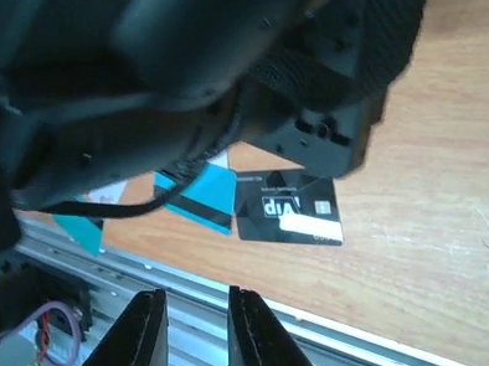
> how much distance between gripper fingers and the black VIP card near (284, 206)
Measure in cm. Say it as you would aloud.
Twenty-six centimetres
